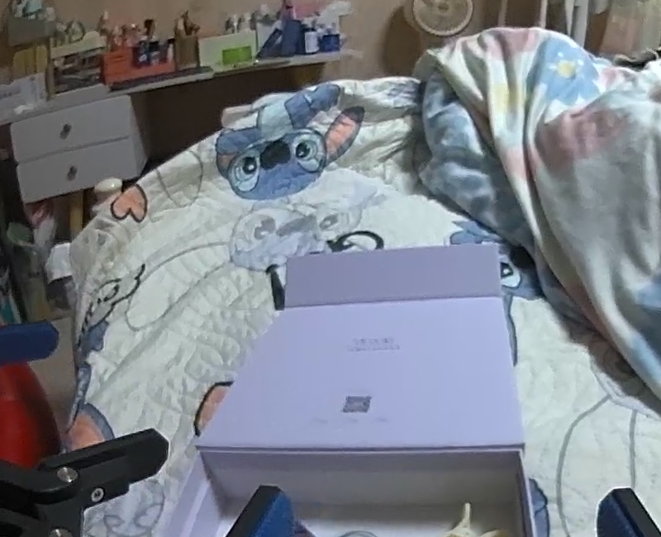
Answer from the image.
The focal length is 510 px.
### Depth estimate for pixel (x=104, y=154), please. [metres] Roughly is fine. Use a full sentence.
From where the picture was taken, pixel (x=104, y=154) is about 1.40 metres away.

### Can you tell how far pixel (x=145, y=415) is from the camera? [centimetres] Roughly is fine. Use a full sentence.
Seen from the camera, pixel (x=145, y=415) lies at a depth of 43 centimetres.

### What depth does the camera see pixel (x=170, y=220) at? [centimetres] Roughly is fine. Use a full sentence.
From where the picture was taken, pixel (x=170, y=220) is about 71 centimetres away.

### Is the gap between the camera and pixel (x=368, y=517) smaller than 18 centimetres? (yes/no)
No.

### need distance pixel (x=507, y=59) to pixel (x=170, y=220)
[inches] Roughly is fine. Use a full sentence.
The vector from pixel (x=507, y=59) to pixel (x=170, y=220) has a length of 22 inches.

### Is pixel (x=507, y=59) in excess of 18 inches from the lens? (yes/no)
Yes.

